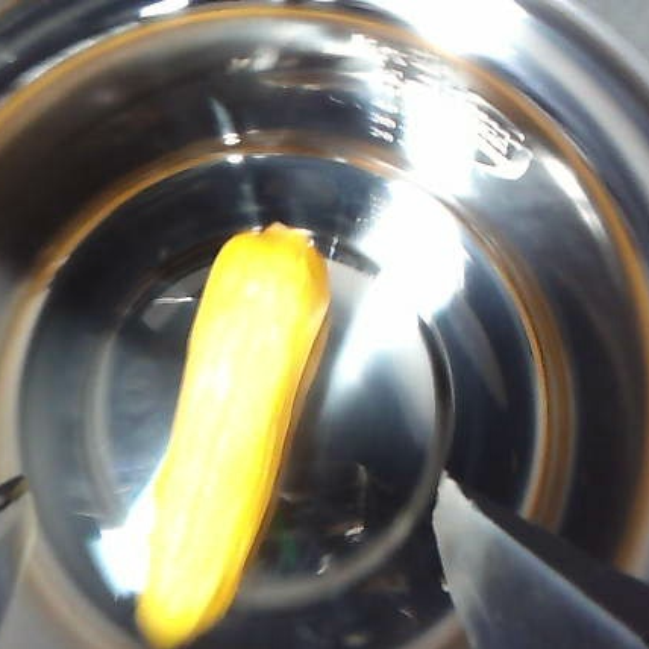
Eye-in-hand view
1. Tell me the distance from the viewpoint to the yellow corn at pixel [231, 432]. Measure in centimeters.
approximately 19.8 centimeters
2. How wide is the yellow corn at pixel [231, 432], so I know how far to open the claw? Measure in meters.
approximately 0.034 meters
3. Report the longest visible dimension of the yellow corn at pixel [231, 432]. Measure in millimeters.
approximately 133 millimeters
